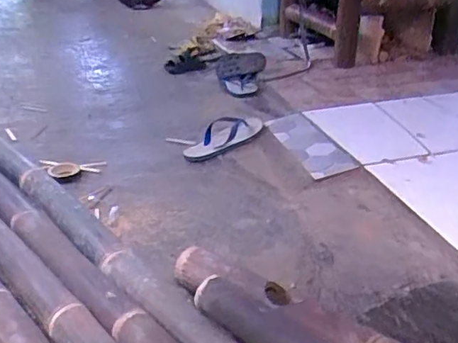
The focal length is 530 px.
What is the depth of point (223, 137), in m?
1.51
